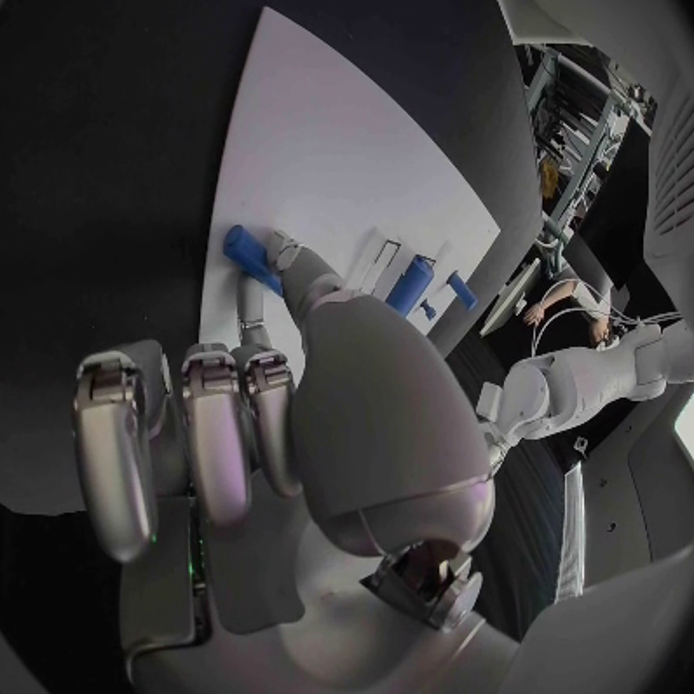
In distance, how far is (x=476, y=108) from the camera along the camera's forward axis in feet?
0.445

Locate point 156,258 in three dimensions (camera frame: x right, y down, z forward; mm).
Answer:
(-94, -34, 88)

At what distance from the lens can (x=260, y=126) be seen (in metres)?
0.077

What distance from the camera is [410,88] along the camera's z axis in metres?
0.101

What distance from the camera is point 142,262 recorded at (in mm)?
83

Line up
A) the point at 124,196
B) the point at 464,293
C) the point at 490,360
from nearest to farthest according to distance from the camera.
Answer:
the point at 124,196 < the point at 464,293 < the point at 490,360

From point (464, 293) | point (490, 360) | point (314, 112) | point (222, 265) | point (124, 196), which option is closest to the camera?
point (124, 196)

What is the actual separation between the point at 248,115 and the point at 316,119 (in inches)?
1.31

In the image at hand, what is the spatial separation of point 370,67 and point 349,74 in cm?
1.4

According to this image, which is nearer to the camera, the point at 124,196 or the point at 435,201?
the point at 124,196

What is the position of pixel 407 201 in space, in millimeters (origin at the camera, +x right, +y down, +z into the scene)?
(48, -87, 162)

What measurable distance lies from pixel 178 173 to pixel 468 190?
244 mm

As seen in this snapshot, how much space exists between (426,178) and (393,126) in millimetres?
55

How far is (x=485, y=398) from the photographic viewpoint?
1.144ft

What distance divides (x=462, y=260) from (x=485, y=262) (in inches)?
5.28

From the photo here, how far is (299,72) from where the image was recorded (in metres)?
0.069

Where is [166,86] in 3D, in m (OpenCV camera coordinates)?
(-0.064, -0.076, 0.046)

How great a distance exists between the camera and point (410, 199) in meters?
0.163

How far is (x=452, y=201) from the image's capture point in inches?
7.72

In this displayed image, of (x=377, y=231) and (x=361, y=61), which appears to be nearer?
(x=361, y=61)

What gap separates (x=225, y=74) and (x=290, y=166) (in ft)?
0.154

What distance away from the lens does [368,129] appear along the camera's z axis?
0.352ft

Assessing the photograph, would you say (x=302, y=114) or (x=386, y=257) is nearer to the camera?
(x=302, y=114)
